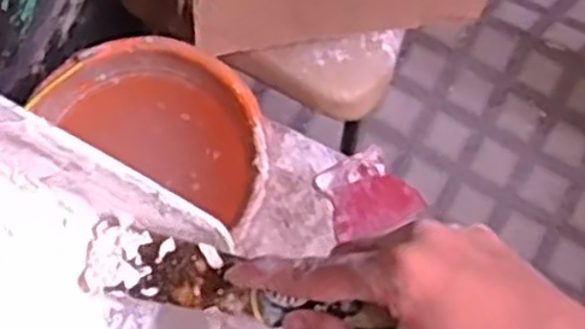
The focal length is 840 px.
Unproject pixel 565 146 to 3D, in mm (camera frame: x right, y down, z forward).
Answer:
(516, -34, 1669)

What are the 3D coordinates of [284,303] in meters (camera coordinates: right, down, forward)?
(-0.004, 0.065, 0.395)

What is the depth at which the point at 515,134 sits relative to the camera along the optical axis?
168.3cm

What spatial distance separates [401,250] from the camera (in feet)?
1.171

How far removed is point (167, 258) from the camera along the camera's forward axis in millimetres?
420

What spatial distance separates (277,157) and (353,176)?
10.3cm

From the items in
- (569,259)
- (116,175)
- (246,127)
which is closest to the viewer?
(116,175)

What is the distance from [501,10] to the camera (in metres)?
1.695

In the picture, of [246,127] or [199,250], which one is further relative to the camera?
[246,127]

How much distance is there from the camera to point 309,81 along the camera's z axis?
109.6cm

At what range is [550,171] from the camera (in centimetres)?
163.6

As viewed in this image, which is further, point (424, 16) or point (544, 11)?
point (544, 11)

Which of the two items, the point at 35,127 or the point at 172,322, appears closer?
the point at 35,127

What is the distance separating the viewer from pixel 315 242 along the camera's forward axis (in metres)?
1.107

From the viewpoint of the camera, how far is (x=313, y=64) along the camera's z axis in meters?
1.093

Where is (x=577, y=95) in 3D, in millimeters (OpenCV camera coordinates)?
(547, -132, 1700)

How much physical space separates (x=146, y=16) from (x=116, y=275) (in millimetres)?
777

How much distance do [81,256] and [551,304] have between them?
0.222 meters

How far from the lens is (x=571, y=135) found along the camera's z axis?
166.2cm

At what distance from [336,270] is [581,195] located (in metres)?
1.355

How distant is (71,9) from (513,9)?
3.126ft

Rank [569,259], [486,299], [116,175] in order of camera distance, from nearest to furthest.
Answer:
[486,299], [116,175], [569,259]

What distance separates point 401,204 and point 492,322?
0.781 meters
